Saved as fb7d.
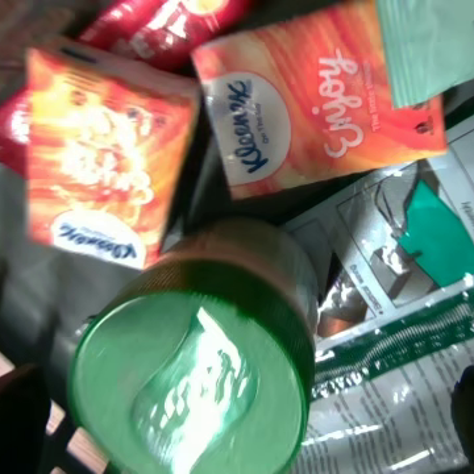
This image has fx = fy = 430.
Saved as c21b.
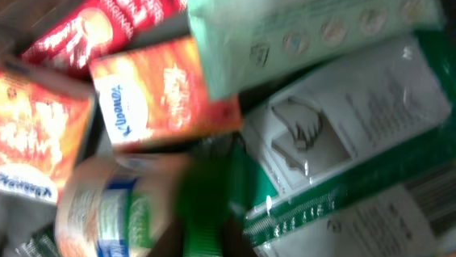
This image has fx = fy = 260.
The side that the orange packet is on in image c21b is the left.
